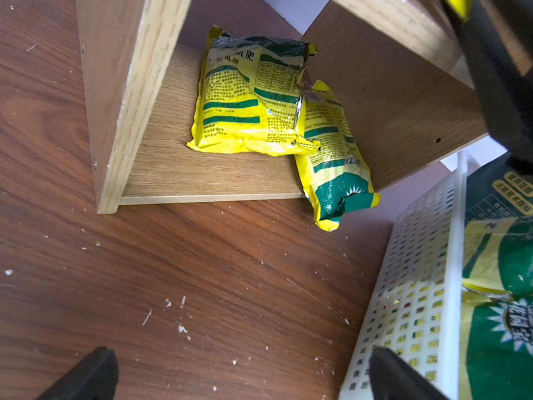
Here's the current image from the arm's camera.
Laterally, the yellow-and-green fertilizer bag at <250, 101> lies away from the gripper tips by 1.0 centimetres right.
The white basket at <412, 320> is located 16.5 centimetres from the end effector's fingertips.
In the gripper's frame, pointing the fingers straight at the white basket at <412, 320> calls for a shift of 12.8 centimetres right and 7.6 centimetres down.
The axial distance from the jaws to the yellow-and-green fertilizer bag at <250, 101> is 16.5 centimetres.
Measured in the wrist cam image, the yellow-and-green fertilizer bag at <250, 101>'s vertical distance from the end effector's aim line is 5.4 centimetres up.
